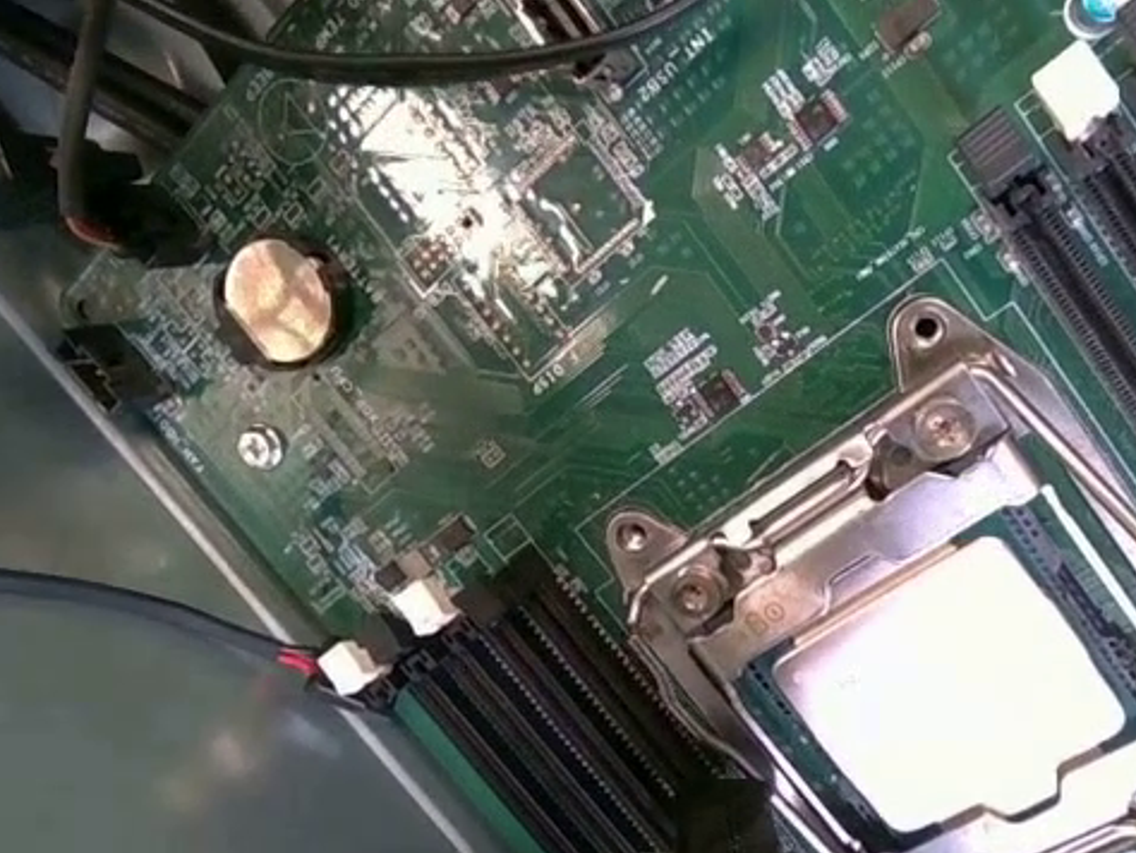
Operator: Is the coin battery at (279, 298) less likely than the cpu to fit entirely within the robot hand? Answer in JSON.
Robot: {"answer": "no"}
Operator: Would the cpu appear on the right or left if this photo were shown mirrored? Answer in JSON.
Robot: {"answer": "left"}
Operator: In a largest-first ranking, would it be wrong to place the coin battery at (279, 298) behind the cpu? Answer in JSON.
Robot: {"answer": "no"}
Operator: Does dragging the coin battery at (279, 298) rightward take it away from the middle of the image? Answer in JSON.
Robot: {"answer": "no"}
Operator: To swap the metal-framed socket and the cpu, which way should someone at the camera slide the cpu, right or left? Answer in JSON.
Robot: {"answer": "left"}
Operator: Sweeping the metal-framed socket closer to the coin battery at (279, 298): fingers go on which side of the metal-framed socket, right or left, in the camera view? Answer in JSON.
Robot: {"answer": "right"}
